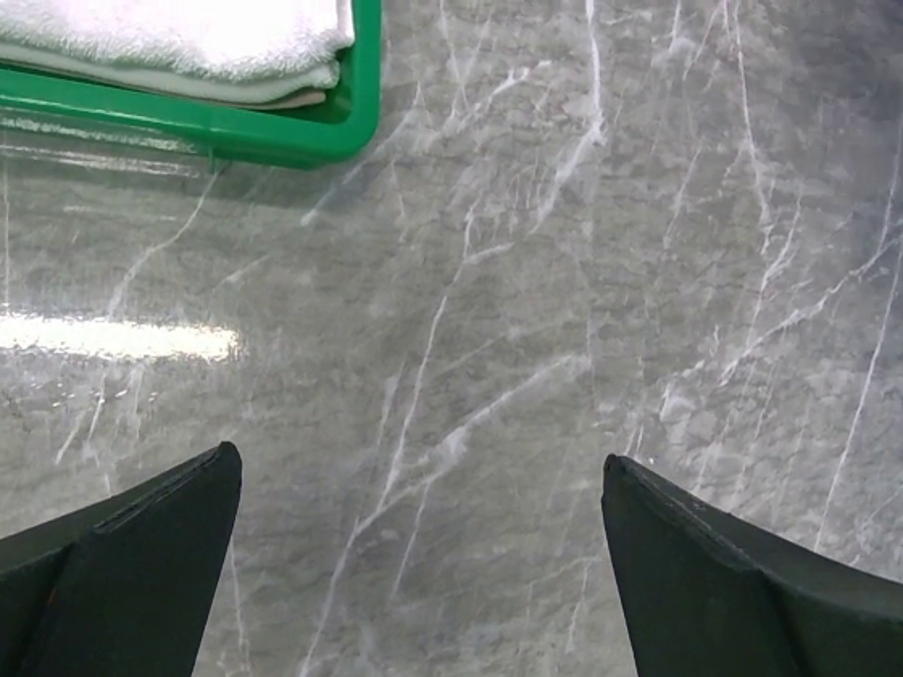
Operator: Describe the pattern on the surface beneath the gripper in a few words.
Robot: grey marble with white veins
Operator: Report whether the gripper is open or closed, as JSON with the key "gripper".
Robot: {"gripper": "open"}
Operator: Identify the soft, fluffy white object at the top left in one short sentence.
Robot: It is a folded white towel.
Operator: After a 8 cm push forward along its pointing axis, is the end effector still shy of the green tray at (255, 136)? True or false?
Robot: true
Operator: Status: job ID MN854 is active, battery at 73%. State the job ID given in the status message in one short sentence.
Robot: The job ID is MN854.
